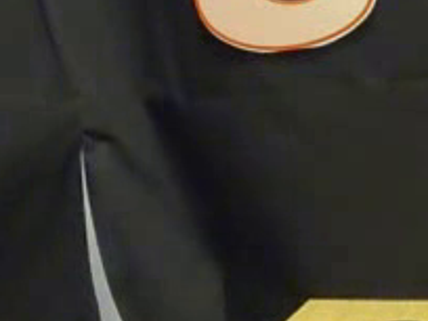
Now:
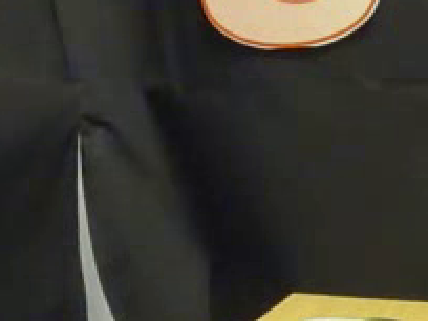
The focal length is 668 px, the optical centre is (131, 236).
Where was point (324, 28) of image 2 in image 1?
[323, 27]
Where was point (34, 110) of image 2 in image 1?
[34, 128]
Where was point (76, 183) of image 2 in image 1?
[82, 200]
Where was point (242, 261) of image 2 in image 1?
[255, 270]
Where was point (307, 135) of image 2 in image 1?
[313, 138]
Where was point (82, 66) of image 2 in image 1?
[80, 80]
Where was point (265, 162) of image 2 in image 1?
[272, 168]
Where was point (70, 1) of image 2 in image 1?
[62, 15]
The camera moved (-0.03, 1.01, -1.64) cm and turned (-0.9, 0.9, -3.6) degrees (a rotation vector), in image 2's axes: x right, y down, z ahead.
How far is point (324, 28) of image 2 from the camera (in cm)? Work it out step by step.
Same point in image 1: (323, 27)
Lens distortion: too large to triangulate
Estimated depth ≈ 84.6 cm
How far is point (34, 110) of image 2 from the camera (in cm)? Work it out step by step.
Same point in image 1: (34, 128)
Lens distortion: too large to triangulate
Estimated depth ≈ 98.0 cm
